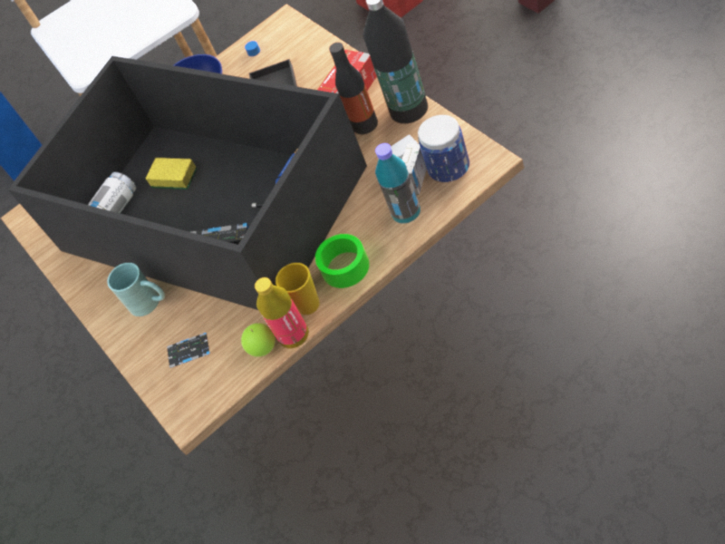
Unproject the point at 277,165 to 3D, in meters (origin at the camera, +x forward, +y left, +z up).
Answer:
(2.151, 0.189, 0.237)

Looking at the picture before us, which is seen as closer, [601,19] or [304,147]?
[304,147]

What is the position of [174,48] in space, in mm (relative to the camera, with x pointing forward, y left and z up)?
(3544, 689, 819)

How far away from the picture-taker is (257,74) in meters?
2.333

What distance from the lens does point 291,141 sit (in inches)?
83.25

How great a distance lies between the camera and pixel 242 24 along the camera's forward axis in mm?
3520

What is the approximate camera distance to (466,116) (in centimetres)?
296.2

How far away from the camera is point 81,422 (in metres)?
2.684

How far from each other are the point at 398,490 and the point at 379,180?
831mm

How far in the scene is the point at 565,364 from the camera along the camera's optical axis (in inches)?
94.18

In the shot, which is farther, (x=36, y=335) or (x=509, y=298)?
(x=36, y=335)

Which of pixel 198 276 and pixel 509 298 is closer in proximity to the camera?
pixel 198 276

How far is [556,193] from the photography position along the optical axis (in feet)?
8.865

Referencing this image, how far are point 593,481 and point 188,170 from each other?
1.160 m

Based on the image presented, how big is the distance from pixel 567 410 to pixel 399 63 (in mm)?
931

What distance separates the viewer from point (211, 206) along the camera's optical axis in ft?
6.998
